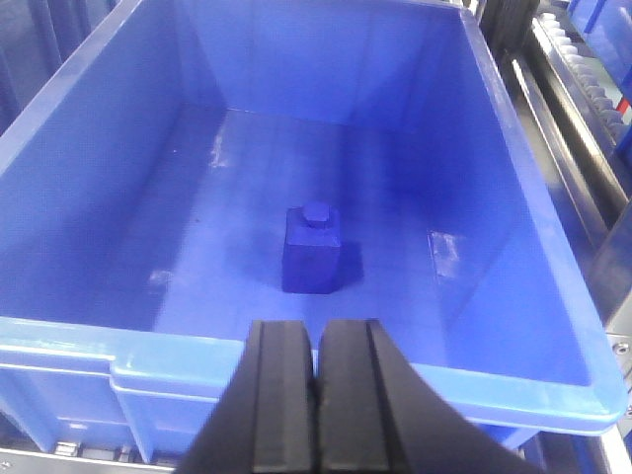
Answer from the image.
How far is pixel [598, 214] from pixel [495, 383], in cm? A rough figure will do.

43 cm

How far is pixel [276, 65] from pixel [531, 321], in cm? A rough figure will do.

44 cm

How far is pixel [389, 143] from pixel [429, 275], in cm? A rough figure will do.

22 cm

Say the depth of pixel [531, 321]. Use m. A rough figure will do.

0.30 m

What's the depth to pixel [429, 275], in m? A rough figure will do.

0.48 m

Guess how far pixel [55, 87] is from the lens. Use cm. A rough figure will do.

35 cm

